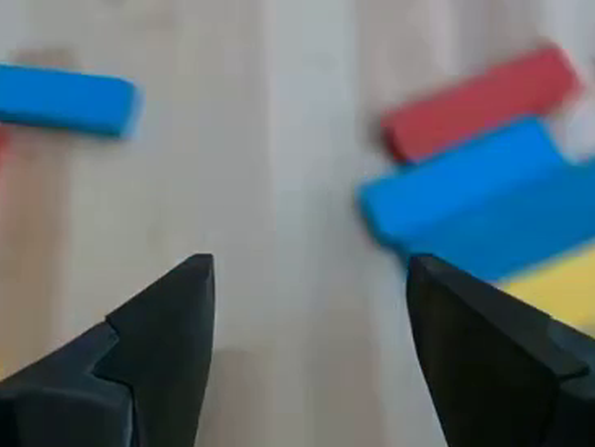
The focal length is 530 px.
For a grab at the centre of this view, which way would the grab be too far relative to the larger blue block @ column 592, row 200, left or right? left
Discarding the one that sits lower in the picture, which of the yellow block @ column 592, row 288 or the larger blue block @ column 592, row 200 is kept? the larger blue block
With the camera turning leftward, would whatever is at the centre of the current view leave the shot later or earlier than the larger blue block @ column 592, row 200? later
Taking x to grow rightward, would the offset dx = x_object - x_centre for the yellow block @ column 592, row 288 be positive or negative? positive
